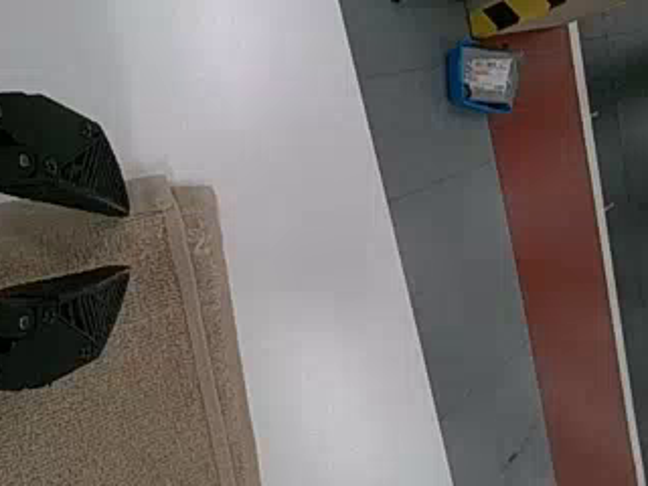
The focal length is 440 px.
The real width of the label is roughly 16 centimeters.
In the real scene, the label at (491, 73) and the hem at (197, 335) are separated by 172 centimeters, point to point.
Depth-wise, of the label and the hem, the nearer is the hem.
